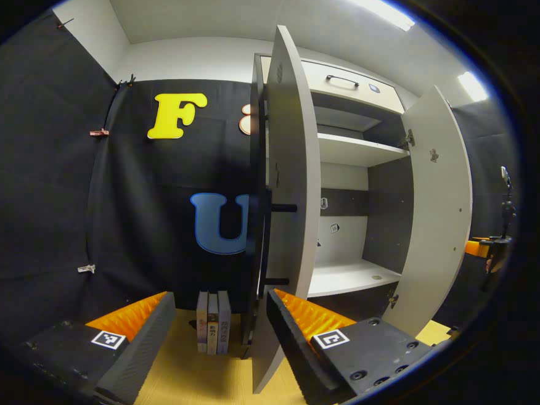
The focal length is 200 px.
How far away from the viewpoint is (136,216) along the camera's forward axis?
2.177 feet

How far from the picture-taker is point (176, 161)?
2.510ft

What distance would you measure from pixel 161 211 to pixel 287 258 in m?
0.67

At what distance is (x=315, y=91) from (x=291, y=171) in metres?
0.40

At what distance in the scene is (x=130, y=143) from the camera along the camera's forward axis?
25.84 inches

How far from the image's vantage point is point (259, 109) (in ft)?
1.47

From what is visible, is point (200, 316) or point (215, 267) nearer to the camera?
point (200, 316)

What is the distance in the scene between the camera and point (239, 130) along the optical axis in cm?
88.8

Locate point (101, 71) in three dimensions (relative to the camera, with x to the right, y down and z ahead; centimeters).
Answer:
(-69.0, -69.5, 43.6)

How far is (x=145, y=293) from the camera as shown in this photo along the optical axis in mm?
652

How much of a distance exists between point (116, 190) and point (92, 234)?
0.778 feet

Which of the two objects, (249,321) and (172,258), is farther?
(172,258)

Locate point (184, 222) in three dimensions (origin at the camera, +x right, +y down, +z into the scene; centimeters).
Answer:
(-36.1, 10.1, 77.4)

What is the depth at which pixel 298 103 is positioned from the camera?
0.21 meters

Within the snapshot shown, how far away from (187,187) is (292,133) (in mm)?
660

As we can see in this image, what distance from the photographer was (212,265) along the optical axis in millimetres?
823

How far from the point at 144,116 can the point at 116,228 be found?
59.5cm

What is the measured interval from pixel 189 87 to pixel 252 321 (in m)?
1.19

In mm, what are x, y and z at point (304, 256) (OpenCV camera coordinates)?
(39, 63, 200)

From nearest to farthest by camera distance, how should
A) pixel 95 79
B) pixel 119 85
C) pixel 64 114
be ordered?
1. pixel 64 114
2. pixel 95 79
3. pixel 119 85

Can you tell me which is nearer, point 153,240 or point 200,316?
point 200,316

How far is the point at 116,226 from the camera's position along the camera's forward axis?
2.008 ft

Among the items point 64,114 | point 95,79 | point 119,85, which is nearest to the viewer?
point 64,114
